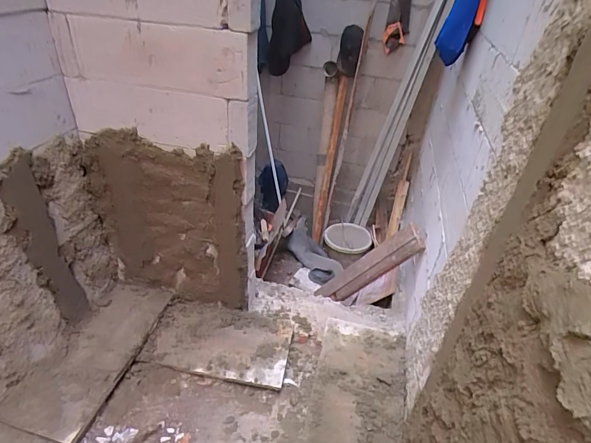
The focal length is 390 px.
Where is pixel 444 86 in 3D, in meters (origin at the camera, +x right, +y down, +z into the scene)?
(0.675, -0.610, 1.745)

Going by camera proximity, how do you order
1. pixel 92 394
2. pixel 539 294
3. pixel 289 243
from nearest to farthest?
pixel 539 294 → pixel 92 394 → pixel 289 243

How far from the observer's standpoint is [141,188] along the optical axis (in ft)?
4.937

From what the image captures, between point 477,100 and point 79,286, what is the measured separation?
1665mm

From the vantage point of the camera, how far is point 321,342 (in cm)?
163.0

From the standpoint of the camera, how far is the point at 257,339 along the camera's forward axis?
1.645 metres

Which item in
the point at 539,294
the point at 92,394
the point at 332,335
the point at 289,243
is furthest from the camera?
the point at 289,243

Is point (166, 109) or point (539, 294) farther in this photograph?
point (166, 109)

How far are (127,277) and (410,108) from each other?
165.1cm

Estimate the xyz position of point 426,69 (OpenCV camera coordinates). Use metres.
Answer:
(0.604, -0.700, 1.770)

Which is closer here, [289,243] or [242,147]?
[242,147]

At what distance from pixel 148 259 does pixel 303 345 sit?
0.789m

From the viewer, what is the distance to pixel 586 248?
54.0 cm

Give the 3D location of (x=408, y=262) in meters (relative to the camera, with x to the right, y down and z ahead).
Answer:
(0.543, 0.196, 1.846)

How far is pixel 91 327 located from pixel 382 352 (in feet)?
3.969

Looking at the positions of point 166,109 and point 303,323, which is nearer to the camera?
point 166,109

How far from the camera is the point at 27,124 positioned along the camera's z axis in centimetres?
120.7

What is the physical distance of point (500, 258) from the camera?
30.55 inches

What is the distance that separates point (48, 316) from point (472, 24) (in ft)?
6.065

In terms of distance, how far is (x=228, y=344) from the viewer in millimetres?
1626

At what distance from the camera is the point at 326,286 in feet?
6.635

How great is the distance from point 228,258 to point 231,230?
0.155 metres

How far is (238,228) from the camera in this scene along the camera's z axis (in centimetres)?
148.1
